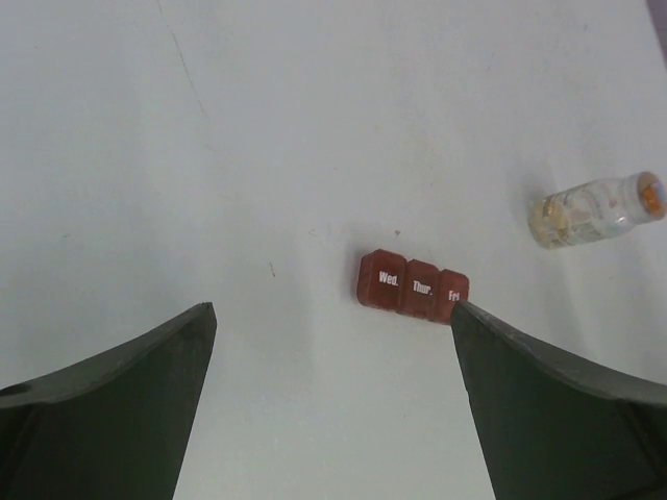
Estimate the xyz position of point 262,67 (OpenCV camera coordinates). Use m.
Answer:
(-0.054, -0.134, 0.292)

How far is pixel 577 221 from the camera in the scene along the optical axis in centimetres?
34.6

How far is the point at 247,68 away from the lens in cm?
28.7

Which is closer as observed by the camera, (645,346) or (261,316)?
(261,316)

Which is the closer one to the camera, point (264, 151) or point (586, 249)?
point (264, 151)

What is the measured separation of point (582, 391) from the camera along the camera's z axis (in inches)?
2.89

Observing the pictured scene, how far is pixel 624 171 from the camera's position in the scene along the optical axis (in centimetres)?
47.6

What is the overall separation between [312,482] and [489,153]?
1.022ft

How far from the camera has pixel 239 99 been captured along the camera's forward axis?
279 millimetres

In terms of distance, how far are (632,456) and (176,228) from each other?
0.779ft

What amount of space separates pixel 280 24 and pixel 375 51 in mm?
83

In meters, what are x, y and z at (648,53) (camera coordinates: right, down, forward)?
(0.429, -0.275, 0.555)

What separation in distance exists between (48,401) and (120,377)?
20 mm

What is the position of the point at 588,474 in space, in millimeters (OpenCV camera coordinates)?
(45, 39, 72)

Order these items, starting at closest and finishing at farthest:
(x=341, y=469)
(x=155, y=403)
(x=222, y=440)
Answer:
(x=155, y=403)
(x=222, y=440)
(x=341, y=469)

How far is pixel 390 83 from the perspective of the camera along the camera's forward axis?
0.34 metres

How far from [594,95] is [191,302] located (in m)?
0.51

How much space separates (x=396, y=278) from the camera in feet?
0.92

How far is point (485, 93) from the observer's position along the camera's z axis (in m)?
0.39

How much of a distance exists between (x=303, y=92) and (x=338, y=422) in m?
0.24

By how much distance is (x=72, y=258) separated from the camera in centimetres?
21.9

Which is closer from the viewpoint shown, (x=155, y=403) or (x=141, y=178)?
(x=155, y=403)

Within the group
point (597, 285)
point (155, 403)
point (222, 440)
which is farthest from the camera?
point (597, 285)
